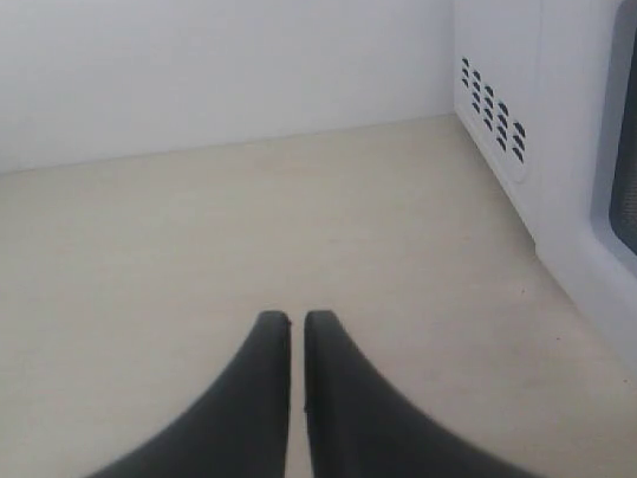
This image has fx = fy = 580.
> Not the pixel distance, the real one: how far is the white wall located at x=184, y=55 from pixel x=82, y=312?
~29.2 centimetres.
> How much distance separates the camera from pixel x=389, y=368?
~35.3 centimetres.
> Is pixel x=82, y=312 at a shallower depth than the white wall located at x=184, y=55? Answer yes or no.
Yes.
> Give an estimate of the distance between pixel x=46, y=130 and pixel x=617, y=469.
~59.8 centimetres.
